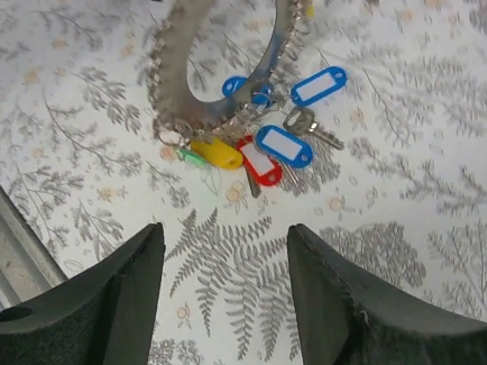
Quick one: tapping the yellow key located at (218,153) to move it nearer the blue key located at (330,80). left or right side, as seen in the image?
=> left
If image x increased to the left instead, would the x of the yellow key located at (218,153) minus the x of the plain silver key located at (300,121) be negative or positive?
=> positive
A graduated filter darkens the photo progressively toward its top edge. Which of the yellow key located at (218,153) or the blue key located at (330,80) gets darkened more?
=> the blue key
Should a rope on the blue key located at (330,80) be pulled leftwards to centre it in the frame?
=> yes
